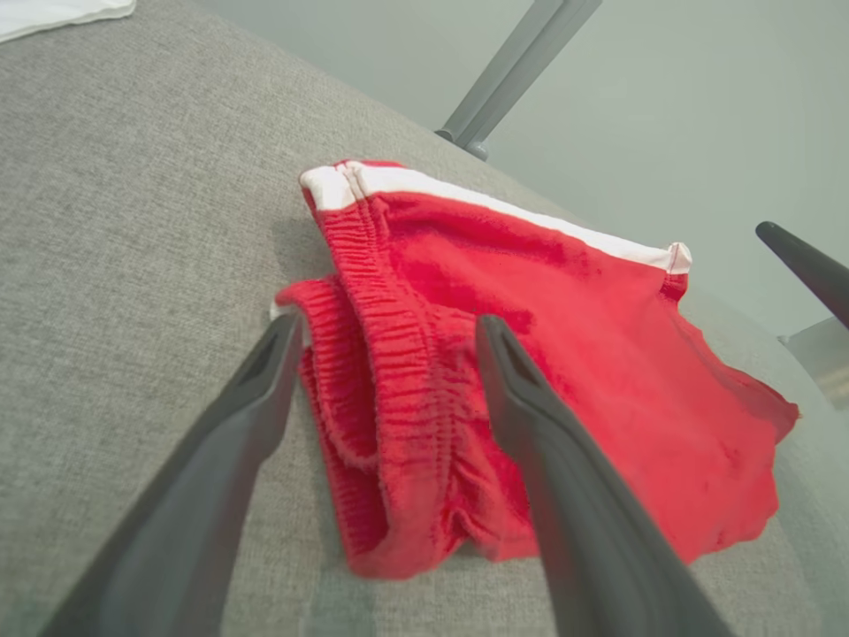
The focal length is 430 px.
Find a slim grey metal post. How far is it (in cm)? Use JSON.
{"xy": [523, 51], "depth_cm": 54.9}
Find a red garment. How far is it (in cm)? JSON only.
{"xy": [448, 257], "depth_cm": 15.9}
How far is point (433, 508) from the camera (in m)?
0.106
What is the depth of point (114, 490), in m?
0.098
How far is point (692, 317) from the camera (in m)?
0.360
